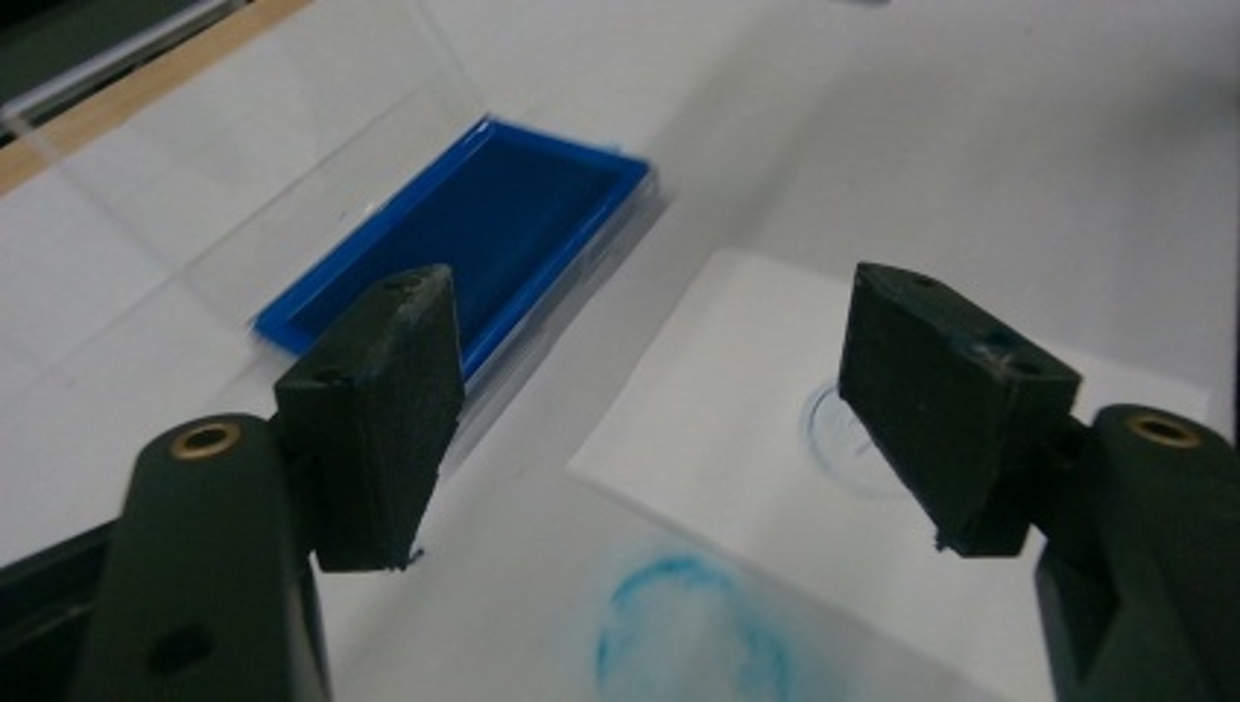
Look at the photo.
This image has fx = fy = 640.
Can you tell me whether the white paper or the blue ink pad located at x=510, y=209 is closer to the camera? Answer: the white paper
